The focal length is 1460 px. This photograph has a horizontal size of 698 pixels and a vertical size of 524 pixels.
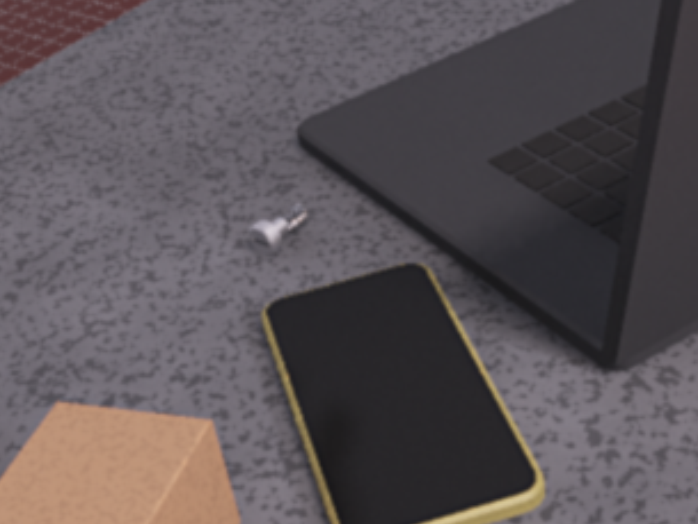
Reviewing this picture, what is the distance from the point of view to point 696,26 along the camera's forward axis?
1.367ft

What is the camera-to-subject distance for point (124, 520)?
44.3 centimetres

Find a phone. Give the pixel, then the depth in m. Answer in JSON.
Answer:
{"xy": [397, 413], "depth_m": 0.524}

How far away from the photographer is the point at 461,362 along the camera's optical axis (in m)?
0.541

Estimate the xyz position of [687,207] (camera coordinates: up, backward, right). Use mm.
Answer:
(18, -481, 112)

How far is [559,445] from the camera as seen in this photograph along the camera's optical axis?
0.509 meters

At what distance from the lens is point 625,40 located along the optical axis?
720 millimetres

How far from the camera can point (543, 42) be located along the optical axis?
733mm

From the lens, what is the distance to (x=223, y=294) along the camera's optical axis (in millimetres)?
618

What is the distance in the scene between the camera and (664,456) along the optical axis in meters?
0.496
